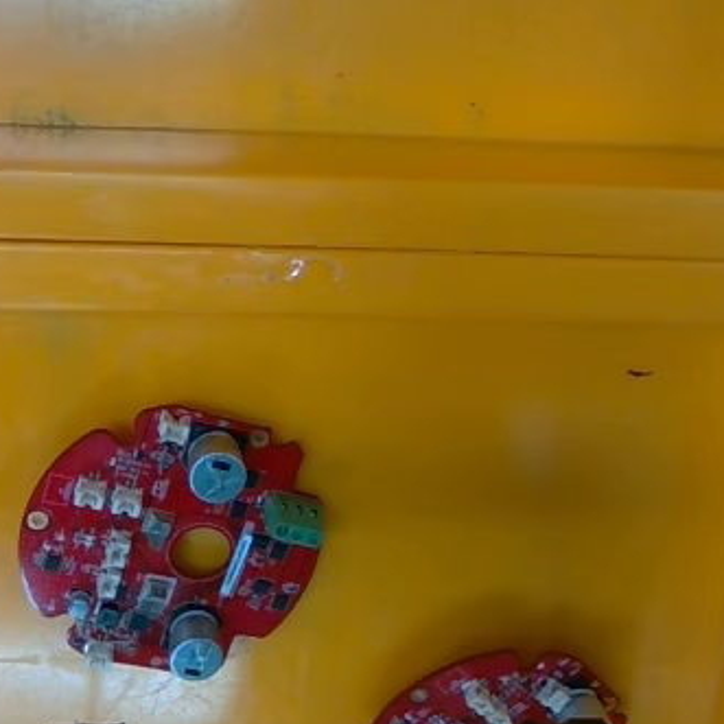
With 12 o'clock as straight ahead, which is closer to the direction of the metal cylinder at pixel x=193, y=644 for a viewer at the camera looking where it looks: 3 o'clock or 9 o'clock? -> 9 o'clock
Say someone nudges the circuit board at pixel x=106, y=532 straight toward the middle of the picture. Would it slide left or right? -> Right
